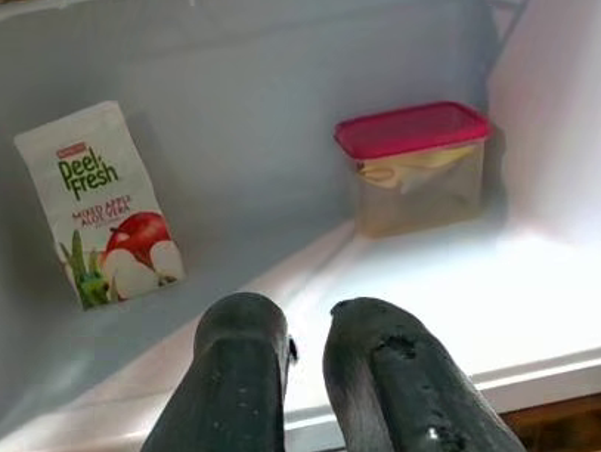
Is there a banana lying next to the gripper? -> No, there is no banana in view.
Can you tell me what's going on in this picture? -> Two dark gripper fingers reach into a pale, smooth-walled space holding a Peel Fresh drink pack and a clear plastic container with a pinkish-red lid.
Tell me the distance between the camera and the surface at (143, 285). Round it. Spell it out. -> forty centimetres
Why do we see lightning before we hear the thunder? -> Light travels much faster than sound, so the flash reaches us first.
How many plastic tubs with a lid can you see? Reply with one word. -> One
